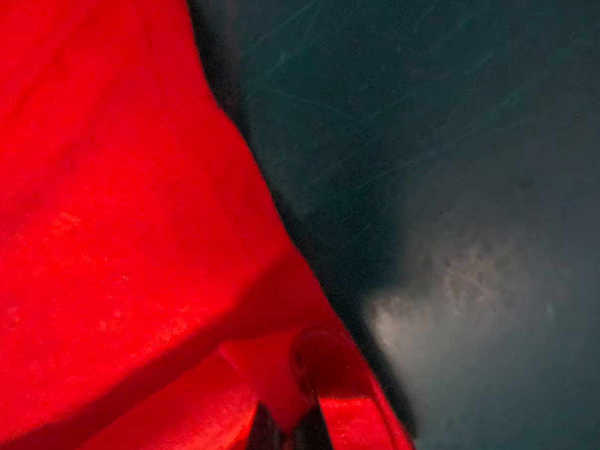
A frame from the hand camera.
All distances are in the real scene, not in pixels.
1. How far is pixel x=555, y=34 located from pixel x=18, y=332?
Close to 19.6 centimeters.
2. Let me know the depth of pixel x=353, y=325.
Close to 11.1 centimeters.
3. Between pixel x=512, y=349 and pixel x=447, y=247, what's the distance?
I'd say 3.6 centimeters.
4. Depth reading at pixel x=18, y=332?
I'd estimate 12.5 centimeters.
